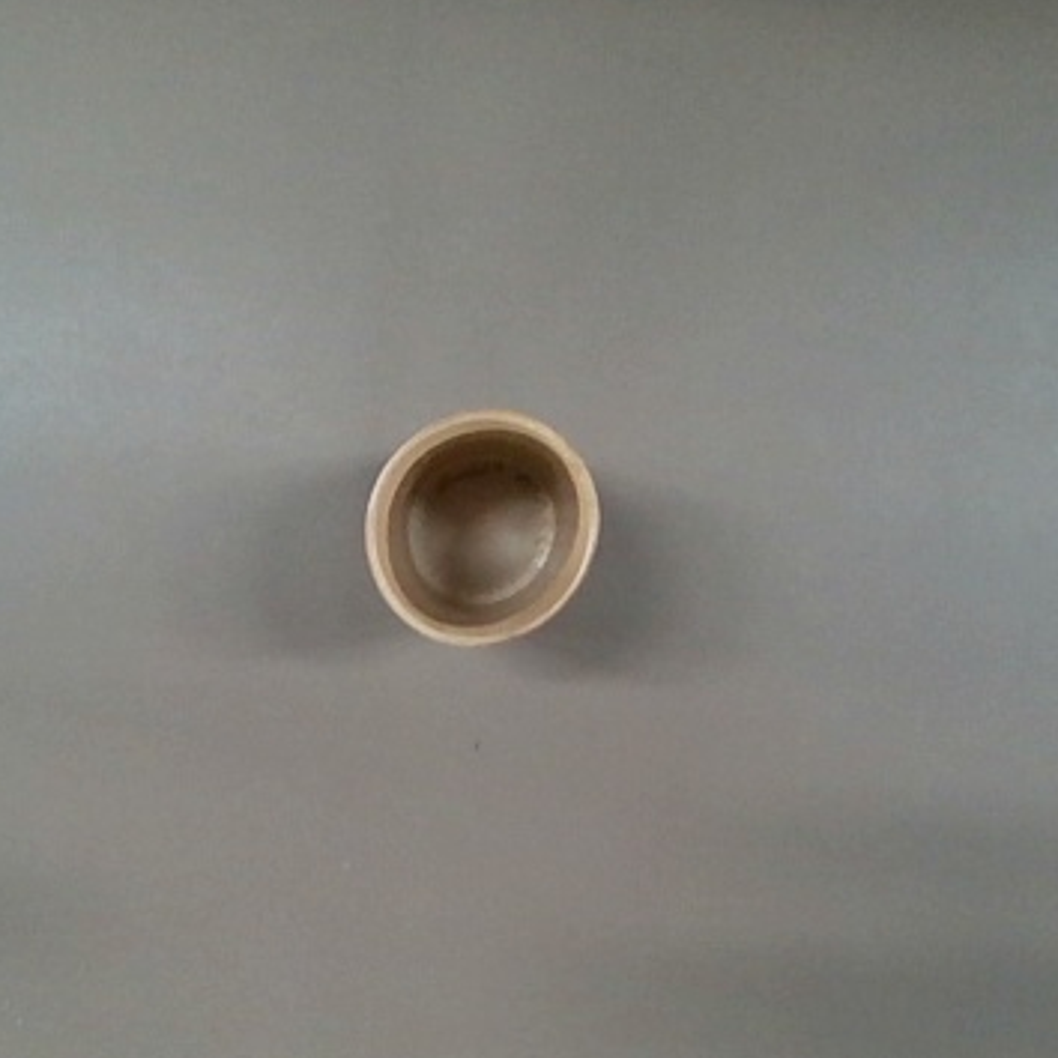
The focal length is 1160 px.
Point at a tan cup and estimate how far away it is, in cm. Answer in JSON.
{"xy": [482, 515], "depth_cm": 52.0}
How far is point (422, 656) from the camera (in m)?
0.543
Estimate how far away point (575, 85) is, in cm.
49.9
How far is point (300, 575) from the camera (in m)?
0.540
